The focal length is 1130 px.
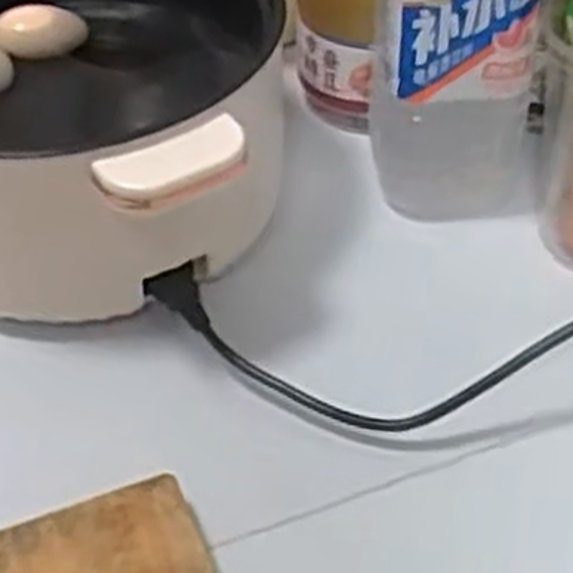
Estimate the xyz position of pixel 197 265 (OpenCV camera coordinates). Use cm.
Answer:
(-4.4, -1.0, 56.8)

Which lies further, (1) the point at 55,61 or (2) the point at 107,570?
(1) the point at 55,61

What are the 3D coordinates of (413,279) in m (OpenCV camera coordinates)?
(0.067, -0.004, 0.594)

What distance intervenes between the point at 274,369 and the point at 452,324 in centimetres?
9.3

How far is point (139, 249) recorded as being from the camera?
52.6 centimetres

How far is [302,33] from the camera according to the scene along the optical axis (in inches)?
25.62

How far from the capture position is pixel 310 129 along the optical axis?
692mm

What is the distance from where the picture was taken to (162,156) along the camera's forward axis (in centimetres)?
48.8

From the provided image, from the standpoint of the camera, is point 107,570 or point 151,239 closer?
point 107,570

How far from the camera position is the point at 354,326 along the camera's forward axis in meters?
0.567

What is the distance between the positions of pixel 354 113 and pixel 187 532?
0.297m

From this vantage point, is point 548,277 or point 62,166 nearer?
point 62,166

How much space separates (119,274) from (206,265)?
0.050 metres

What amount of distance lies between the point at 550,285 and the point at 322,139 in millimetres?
176

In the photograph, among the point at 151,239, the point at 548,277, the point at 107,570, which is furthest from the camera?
the point at 548,277

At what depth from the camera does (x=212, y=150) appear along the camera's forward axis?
49.1cm

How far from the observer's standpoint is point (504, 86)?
22.36 inches

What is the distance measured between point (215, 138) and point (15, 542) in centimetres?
18.9

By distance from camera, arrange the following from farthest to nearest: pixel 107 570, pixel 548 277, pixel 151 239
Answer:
pixel 548 277
pixel 151 239
pixel 107 570

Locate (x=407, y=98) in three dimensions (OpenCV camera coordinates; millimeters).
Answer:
(62, -96, 573)

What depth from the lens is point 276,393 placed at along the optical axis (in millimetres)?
535

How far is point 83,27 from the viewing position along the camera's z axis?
0.619 metres

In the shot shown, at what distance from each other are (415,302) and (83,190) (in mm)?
183
